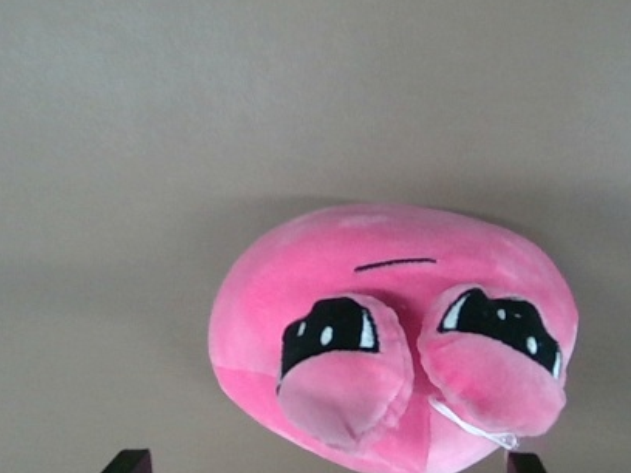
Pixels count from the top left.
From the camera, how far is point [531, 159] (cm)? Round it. 36 cm
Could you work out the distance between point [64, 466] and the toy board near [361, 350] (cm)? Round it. Not visible
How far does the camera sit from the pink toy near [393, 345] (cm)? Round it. 21 cm
